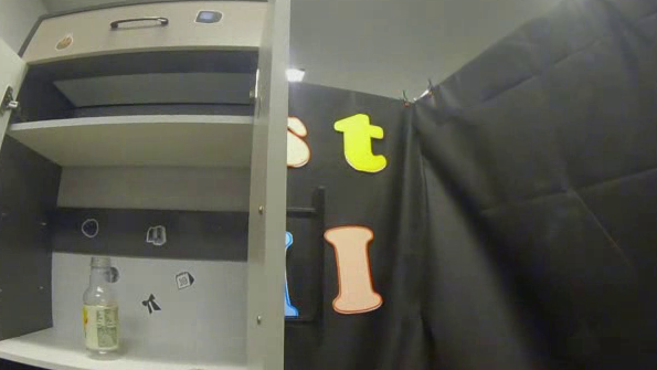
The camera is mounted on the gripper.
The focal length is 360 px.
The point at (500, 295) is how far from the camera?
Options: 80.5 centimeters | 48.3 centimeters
80.5 centimeters
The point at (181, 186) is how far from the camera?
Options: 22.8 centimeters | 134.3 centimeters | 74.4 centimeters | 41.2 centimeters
74.4 centimeters
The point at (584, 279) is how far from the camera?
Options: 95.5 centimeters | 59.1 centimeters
59.1 centimeters
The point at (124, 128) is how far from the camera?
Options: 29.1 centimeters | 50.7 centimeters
50.7 centimeters
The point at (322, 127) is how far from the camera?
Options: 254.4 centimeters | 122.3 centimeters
122.3 centimeters
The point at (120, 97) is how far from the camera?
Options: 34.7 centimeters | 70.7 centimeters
70.7 centimeters
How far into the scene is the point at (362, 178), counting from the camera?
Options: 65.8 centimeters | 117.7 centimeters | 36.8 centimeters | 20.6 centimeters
117.7 centimeters
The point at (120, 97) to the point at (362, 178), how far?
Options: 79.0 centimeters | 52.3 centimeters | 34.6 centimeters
79.0 centimeters
